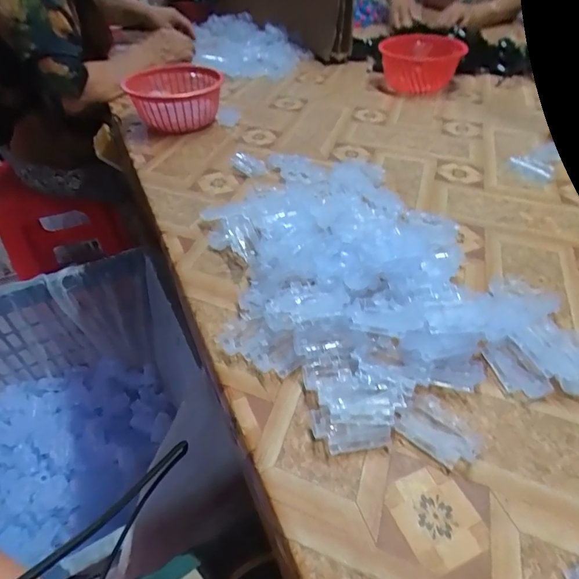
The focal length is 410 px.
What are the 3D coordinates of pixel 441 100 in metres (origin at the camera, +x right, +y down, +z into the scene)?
(0.318, -0.395, 0.858)

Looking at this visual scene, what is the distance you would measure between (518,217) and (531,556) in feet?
1.410

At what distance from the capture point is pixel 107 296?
105.1 centimetres

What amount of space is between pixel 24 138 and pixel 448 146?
103.7 cm

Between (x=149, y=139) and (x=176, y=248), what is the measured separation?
1.129 ft

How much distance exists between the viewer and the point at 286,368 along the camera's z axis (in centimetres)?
39.1

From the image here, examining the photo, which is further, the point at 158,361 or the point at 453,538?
the point at 158,361

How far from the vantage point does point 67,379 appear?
1109 mm

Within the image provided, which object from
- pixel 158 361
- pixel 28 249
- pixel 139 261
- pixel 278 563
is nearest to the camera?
pixel 278 563

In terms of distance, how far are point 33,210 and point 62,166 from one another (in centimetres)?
15.9

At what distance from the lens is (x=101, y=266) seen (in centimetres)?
99.6

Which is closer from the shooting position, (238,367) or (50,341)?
(238,367)

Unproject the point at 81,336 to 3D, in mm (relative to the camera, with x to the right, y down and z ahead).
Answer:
(-545, 122, 1076)

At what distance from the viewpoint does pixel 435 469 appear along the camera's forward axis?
0.325m

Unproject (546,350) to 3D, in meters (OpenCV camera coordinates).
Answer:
(0.240, 0.057, 0.383)

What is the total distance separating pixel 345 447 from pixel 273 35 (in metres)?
1.092

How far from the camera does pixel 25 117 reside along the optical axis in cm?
99.6

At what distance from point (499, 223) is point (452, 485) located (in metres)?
0.383

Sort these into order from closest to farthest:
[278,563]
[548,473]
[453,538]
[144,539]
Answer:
[453,538], [548,473], [278,563], [144,539]

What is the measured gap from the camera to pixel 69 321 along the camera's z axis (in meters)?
1.035

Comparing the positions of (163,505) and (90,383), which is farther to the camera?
(90,383)

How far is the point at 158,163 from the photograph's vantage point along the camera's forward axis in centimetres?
69.3

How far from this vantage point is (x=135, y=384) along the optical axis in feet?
3.722
